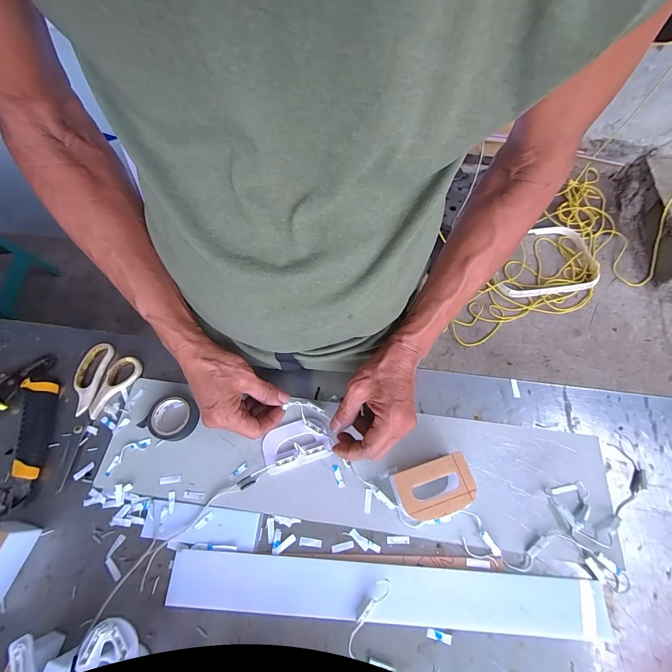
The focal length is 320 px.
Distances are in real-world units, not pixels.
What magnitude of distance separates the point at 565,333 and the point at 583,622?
1.205 m

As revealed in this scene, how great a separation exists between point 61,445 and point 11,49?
0.415 m

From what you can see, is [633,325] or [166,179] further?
[633,325]

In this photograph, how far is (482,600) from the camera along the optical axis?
1.089 feet

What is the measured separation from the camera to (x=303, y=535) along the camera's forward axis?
1.192ft

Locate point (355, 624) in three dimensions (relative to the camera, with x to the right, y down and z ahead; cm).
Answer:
(2.0, 29.0, 32.0)

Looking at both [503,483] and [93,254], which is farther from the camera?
[503,483]

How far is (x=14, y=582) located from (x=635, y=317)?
6.120 ft

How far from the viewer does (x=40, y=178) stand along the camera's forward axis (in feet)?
0.928

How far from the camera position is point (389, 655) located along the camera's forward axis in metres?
0.318

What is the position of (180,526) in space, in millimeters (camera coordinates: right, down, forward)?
(-179, 220, 367)

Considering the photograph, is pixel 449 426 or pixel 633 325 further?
pixel 633 325

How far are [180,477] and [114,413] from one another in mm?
134

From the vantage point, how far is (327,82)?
16.3cm

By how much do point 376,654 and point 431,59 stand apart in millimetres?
482

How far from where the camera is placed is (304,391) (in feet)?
1.507

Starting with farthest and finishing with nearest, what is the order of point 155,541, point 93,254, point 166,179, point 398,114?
point 155,541
point 93,254
point 166,179
point 398,114

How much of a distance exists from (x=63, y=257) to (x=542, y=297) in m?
2.139

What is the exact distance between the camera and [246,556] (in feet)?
1.163

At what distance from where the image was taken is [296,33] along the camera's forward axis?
0.146 metres

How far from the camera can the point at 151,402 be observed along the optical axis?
428 mm

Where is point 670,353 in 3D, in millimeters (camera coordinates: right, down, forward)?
(1287, 68, 1222)

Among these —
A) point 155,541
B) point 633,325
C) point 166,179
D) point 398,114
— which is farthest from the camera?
point 633,325
